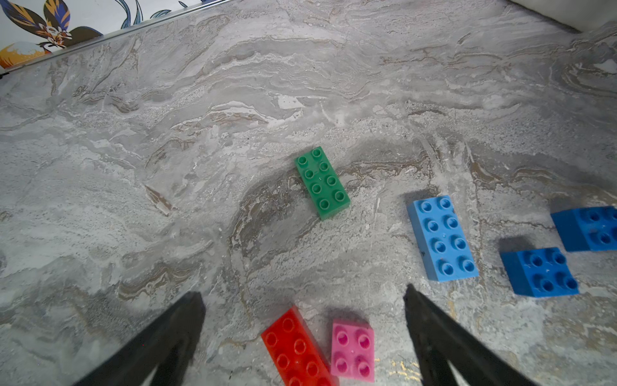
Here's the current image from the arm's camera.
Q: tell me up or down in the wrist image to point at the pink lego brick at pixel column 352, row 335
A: down
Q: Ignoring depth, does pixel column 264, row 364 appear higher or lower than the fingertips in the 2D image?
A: lower
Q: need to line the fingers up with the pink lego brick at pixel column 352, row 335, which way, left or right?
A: right
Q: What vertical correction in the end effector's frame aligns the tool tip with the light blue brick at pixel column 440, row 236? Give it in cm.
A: 3.3 down
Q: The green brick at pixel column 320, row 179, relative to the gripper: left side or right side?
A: right
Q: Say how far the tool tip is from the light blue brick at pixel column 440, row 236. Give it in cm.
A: 14.6
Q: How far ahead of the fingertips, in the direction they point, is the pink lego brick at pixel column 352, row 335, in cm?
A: 3.6
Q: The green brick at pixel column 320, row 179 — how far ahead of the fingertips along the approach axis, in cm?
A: 13.0
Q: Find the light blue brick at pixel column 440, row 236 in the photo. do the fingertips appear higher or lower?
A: lower
